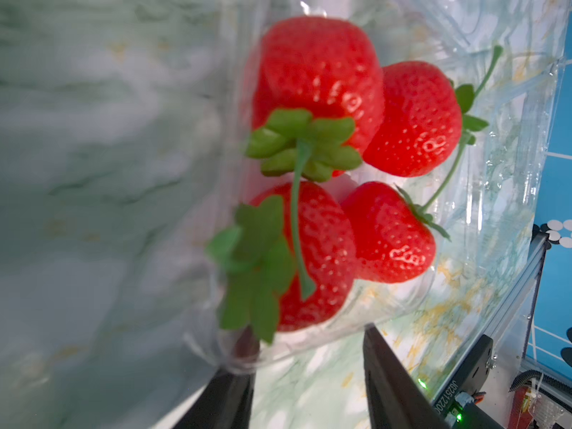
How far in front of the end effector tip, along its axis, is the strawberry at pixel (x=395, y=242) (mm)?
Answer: 11 mm
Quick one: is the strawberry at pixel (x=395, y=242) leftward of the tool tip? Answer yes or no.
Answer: no
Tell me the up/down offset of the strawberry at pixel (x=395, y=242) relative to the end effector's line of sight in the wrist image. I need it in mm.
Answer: up by 36 mm
